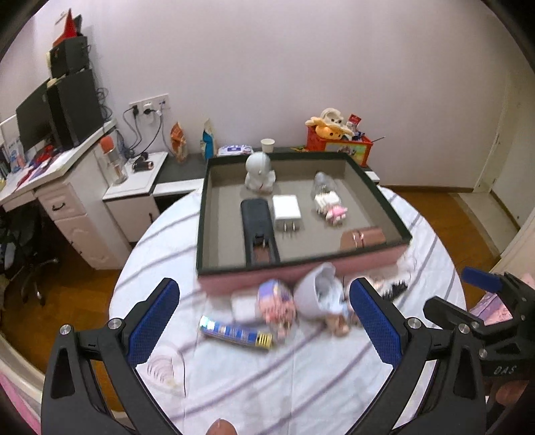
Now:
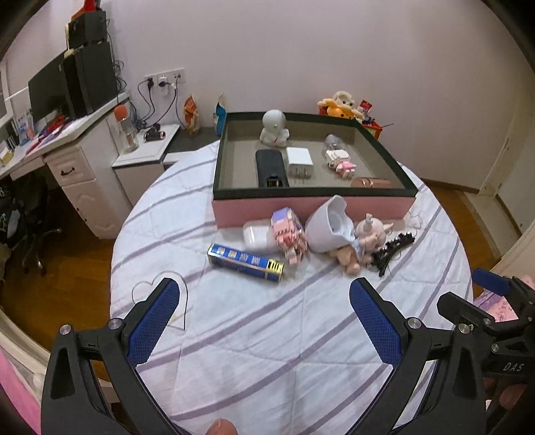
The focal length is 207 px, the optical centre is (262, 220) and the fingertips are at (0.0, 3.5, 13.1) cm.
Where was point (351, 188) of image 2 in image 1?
[341, 251]
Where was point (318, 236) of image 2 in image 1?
[306, 306]
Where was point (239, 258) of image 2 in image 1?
[229, 332]
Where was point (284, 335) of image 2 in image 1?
[276, 397]
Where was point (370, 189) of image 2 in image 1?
[361, 248]
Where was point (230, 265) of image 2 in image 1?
[221, 338]
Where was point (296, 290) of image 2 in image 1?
[285, 356]
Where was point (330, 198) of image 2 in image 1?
[318, 267]
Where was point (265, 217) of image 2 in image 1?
[253, 286]
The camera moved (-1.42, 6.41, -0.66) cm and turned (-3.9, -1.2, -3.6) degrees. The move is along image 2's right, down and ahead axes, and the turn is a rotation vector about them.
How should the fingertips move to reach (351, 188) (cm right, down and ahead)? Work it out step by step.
Match in image 1: (341, 251)
Lens distortion: too large to triangulate
Depth ~ 22.4 cm
Right of the camera ~ 10.5 cm
Down from the camera ~ -3.7 cm
Offset = (right, down, depth) - fingertips = (10.5, -3.7, 22.4) - (0.0, 3.5, 13.1) = (10.5, -7.2, 9.3) cm
If I closed now, would that point be between the fingertips? no
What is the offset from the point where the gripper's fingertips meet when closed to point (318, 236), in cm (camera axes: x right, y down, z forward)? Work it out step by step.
Match in image 1: (306, 306)
Lens distortion: too large to triangulate
Depth ~ 21.6 cm
Right of the camera ~ 6.0 cm
Down from the camera ~ 1.8 cm
Offset = (right, down, depth) - fingertips = (6.0, 1.8, 21.6) - (0.0, 3.5, 13.1) = (6.0, -1.7, 8.5) cm
If I closed now, would that point be between the fingertips? no
